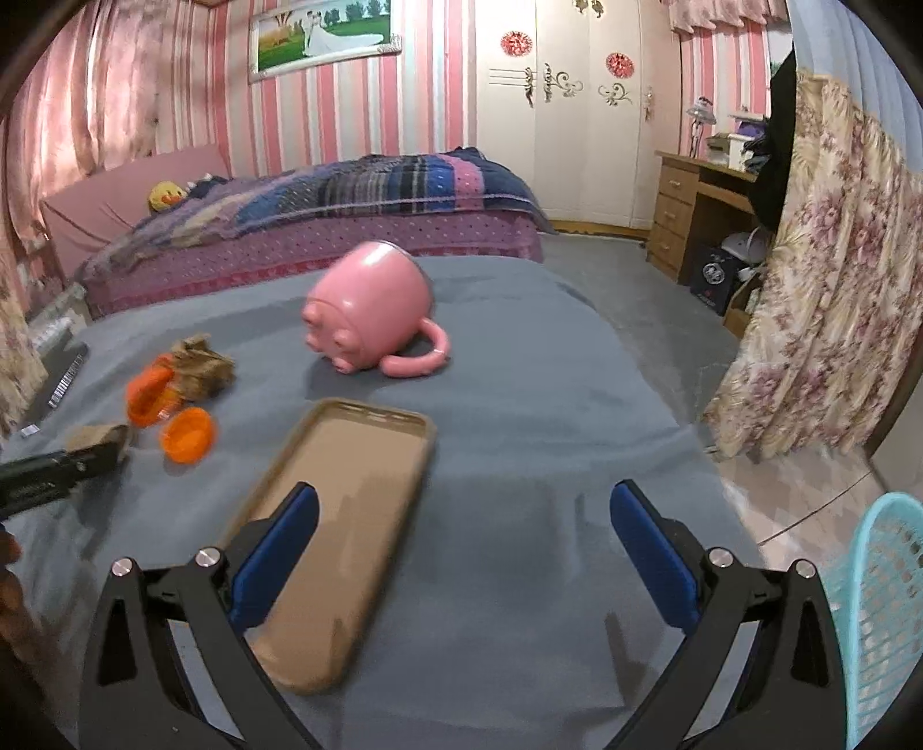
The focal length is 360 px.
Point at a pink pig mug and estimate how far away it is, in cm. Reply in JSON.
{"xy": [373, 300], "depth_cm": 21.3}
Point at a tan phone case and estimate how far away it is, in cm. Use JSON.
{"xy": [363, 457], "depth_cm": 17.4}
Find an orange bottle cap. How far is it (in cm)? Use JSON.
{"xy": [187, 436], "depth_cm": 17.7}
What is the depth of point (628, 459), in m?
0.169
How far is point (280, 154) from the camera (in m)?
2.313
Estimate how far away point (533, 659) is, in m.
0.100
